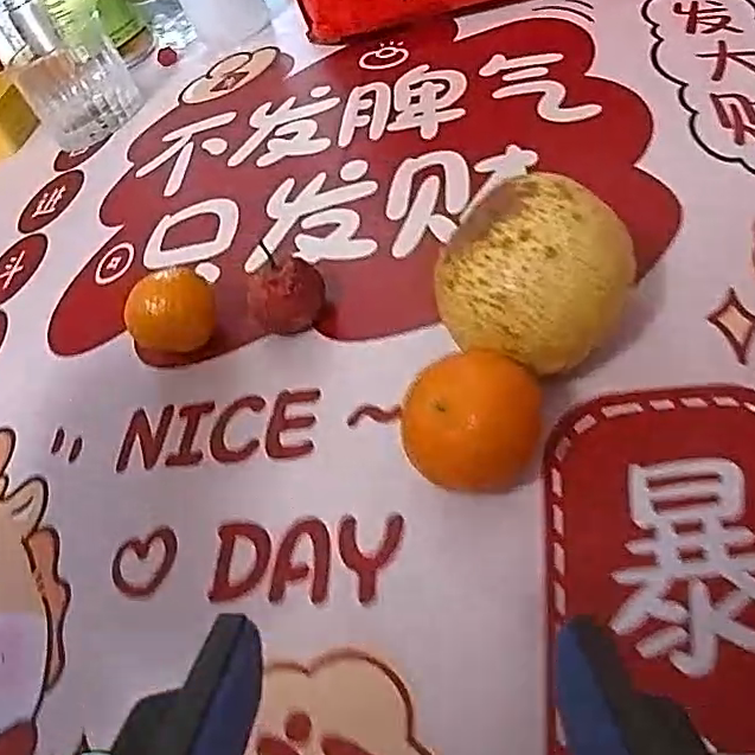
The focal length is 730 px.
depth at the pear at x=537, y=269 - 8.5 in.
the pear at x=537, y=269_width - 2.4 in.
